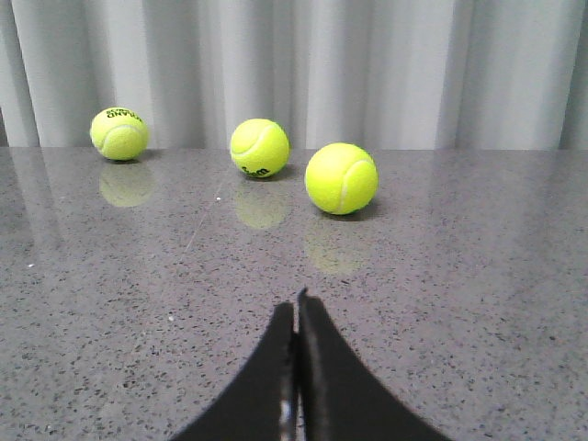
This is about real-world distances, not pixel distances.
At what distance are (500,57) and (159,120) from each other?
0.47 meters

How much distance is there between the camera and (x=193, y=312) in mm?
282

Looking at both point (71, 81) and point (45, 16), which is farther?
point (71, 81)

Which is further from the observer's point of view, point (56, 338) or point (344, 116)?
point (344, 116)

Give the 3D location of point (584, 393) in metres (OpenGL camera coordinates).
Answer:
(0.144, -0.090, -0.223)

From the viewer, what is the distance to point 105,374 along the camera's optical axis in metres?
0.23

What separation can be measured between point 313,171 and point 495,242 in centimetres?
16.4

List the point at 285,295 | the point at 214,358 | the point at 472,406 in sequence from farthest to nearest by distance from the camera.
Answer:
the point at 285,295
the point at 214,358
the point at 472,406

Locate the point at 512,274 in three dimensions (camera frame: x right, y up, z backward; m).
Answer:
(0.160, -0.046, -0.329)

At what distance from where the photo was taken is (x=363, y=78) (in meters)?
0.63

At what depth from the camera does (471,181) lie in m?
0.52

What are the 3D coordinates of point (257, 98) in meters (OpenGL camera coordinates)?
(-0.046, 0.153, -0.623)

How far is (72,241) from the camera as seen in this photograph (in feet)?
1.23

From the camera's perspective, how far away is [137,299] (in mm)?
296

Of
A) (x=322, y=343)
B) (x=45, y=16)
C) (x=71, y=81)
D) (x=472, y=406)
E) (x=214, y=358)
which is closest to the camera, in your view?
(x=322, y=343)

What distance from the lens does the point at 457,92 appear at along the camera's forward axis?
0.63 meters

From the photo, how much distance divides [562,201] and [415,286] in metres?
0.25

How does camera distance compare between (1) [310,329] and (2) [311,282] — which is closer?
(1) [310,329]

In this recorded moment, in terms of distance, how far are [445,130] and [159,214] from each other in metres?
0.42

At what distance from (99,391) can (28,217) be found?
259 millimetres

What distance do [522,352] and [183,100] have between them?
541mm

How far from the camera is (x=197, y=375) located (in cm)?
23.3

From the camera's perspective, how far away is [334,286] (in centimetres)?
31.1
